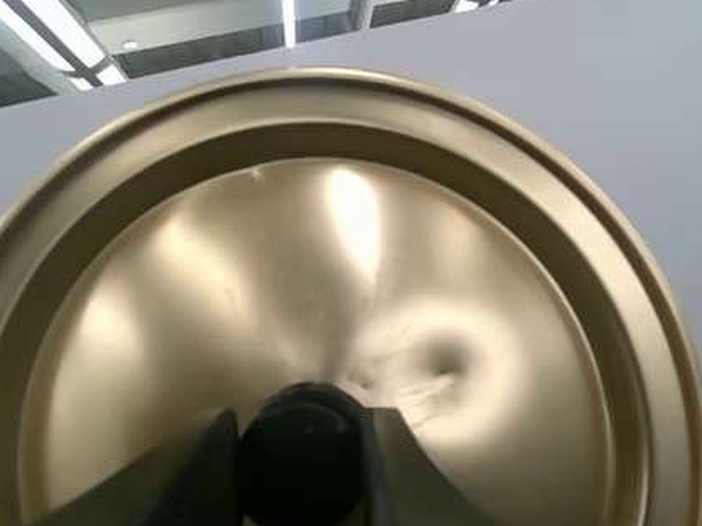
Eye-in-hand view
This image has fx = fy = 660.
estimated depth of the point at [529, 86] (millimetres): 436
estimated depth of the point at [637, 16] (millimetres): 445
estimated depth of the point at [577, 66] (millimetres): 439
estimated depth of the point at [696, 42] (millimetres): 449
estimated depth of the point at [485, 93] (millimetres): 428
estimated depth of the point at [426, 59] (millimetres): 427
